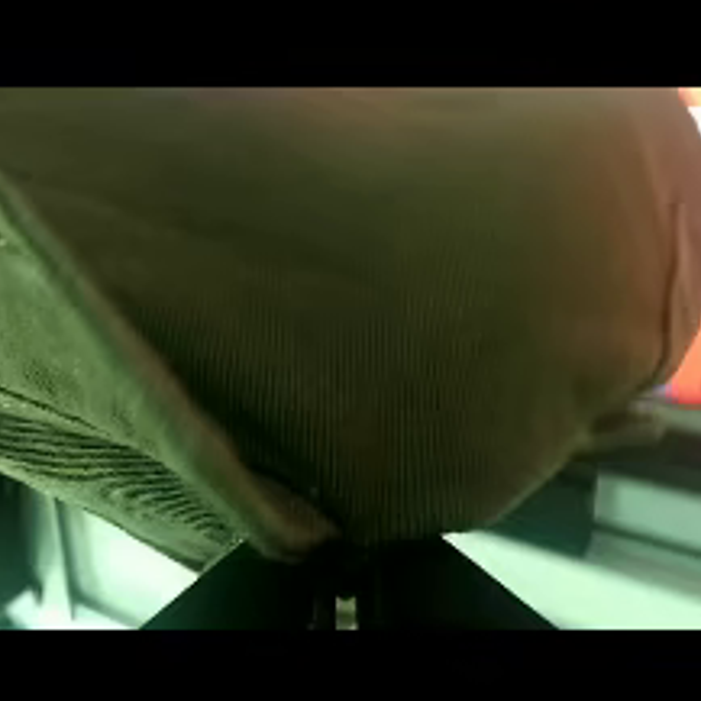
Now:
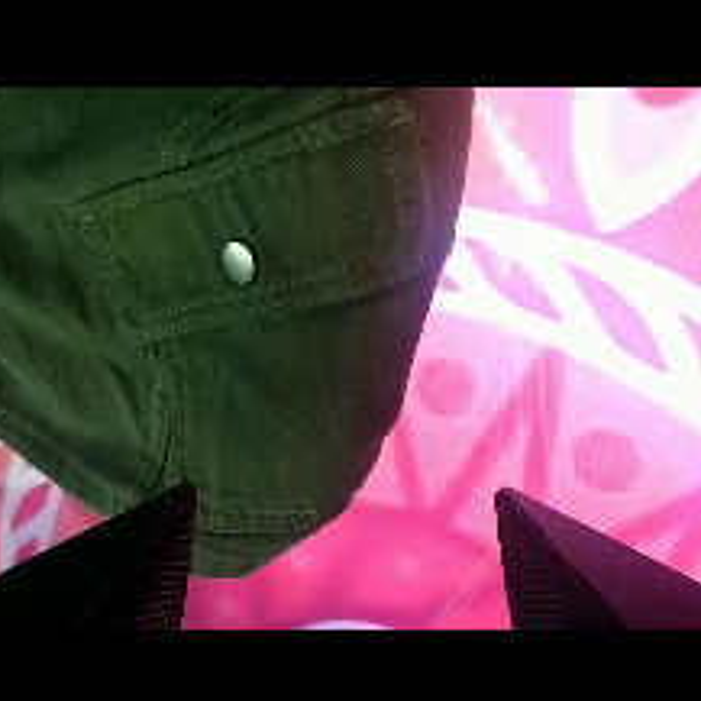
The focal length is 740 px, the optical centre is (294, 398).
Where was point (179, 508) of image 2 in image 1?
on the gripper
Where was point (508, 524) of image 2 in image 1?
on the gripper
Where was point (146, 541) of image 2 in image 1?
on the gripper
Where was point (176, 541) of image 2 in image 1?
on the gripper
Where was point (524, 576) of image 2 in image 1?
on the gripper
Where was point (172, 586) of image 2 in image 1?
on the gripper
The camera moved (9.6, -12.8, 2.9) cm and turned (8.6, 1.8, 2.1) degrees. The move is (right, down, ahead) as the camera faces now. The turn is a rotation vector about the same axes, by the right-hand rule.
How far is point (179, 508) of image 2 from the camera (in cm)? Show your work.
In image 1: it moves with the camera, so can't triangulate
Depth by eye ≈ 15.3 cm
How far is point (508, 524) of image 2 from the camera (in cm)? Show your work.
In image 1: it moves with the camera, so can't triangulate
Depth by eye ≈ 15.4 cm
